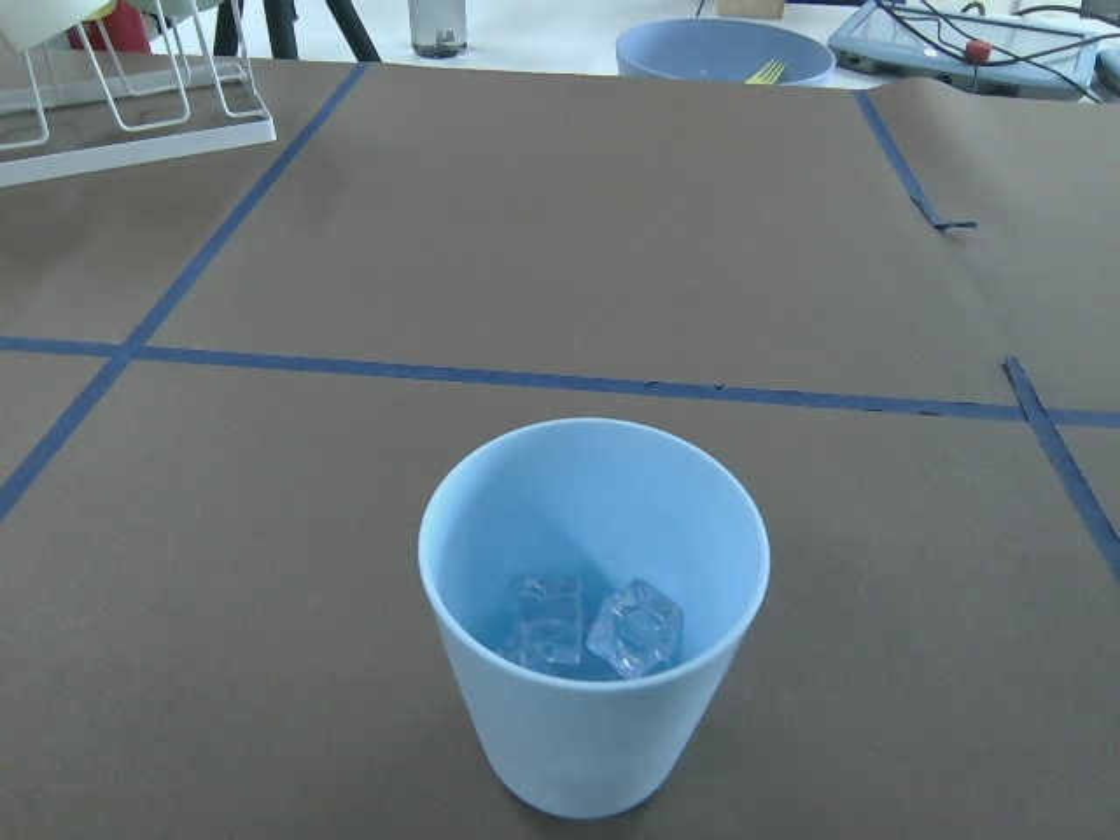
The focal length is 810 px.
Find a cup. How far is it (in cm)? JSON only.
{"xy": [608, 503], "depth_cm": 21.9}
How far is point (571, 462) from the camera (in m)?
0.21
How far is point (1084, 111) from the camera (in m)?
0.63
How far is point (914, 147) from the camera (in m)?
0.57
